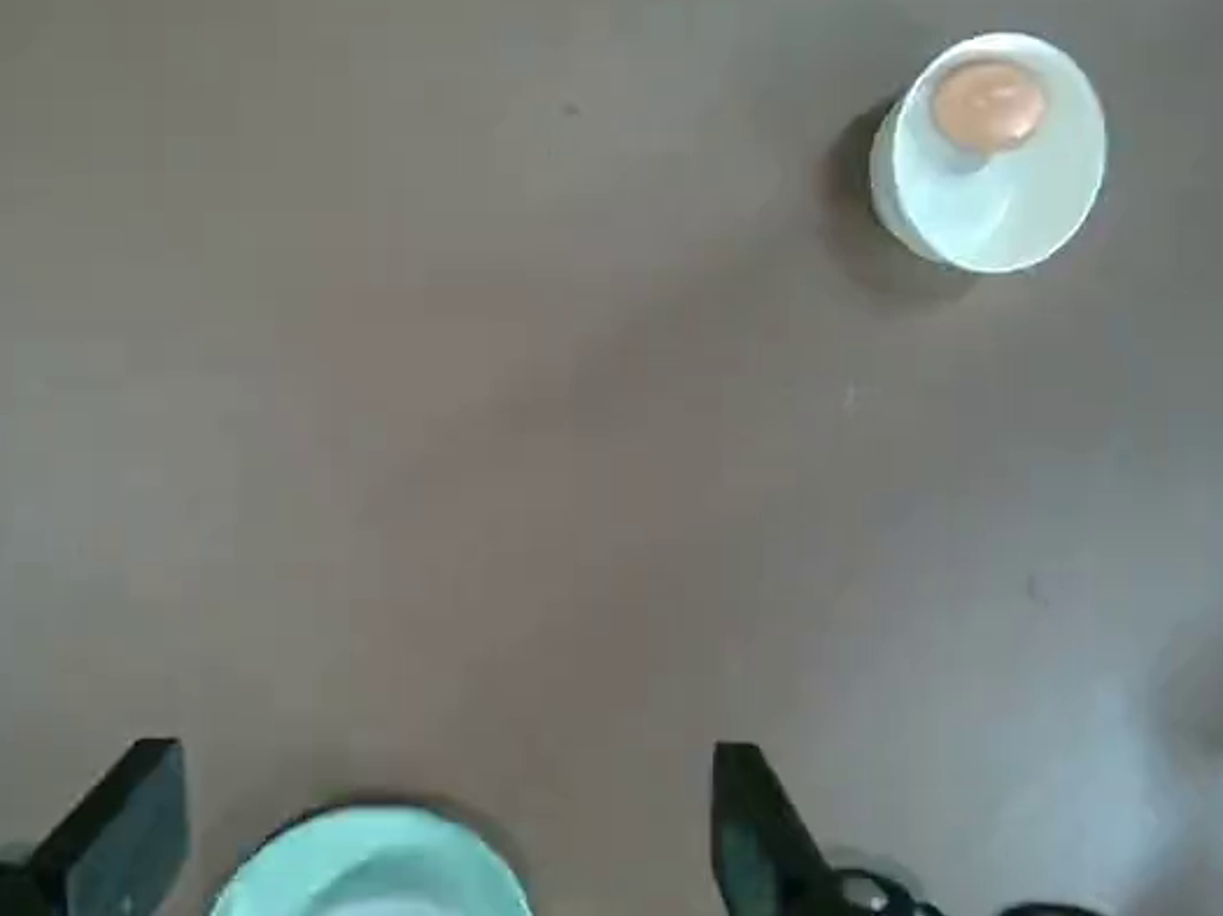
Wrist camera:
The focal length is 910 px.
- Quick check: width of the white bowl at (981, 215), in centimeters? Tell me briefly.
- The white bowl at (981, 215) measures 11.4 cm across.
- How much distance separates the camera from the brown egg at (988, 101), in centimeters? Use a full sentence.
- The brown egg at (988, 101) has a depth from the camera of 46.7 cm.
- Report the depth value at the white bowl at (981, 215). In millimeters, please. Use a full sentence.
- The camera is separated from the white bowl at (981, 215) by 502 mm.
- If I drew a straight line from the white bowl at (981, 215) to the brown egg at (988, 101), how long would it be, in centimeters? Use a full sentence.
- Measured point to point, the white bowl at (981, 215) and the brown egg at (988, 101) are 6.3 cm apart.
